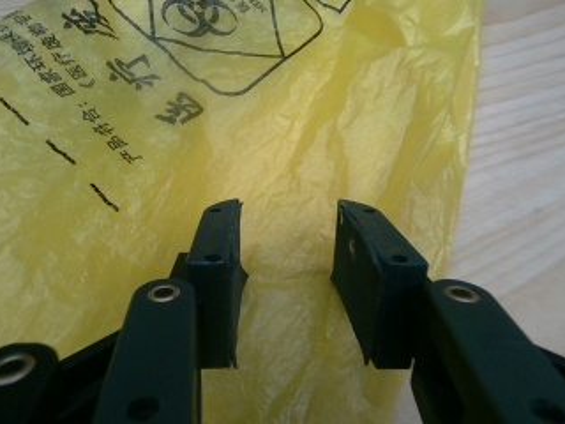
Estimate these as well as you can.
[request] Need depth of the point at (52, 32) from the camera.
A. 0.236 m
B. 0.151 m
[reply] B
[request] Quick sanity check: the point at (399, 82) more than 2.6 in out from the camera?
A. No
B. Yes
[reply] B
